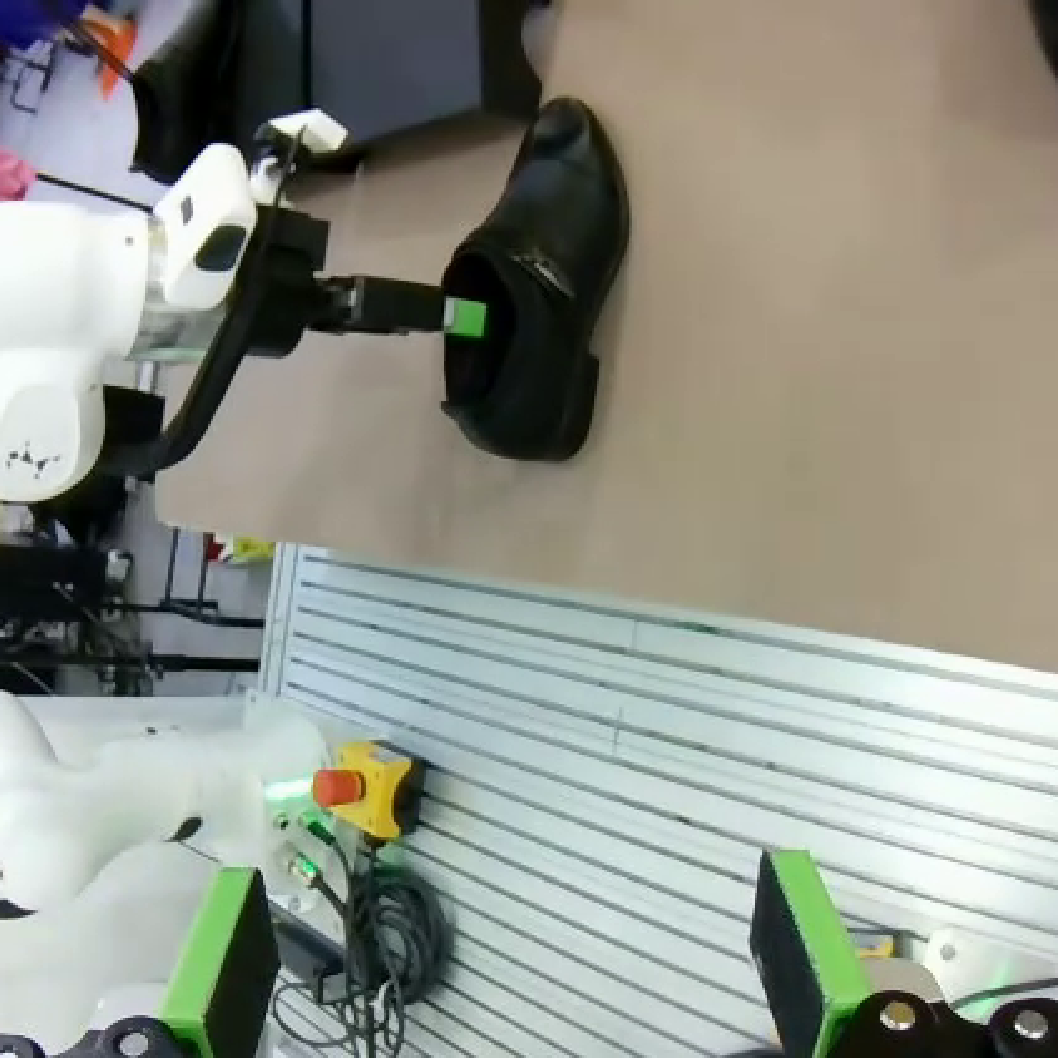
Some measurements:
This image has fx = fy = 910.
(1) The shoe located at <545, 256> width?
Solution: 10.4 centimeters
(2) In this picture, how far from the camera is the shoe located at <545, 256>?
Solution: 54.7 centimeters
